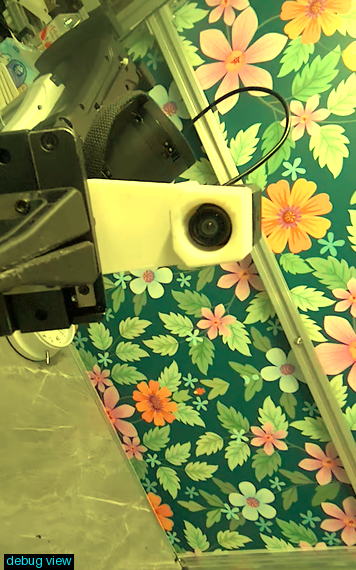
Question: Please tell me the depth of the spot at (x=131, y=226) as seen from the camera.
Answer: Around 0.192 metres.

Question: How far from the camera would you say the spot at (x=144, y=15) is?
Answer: Close to 0.634 metres.

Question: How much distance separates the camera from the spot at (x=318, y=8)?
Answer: About 0.593 metres from the camera.

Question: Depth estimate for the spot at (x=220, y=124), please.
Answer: Depth: 0.653 metres.

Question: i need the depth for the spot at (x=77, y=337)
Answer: Estimated at 0.800 metres.

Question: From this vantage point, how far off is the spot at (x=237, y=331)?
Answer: 0.696 metres.

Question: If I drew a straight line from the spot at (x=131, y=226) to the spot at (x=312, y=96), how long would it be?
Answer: Approximately 0.531 metres.

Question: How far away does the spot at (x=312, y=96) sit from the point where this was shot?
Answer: 0.609 metres from the camera.

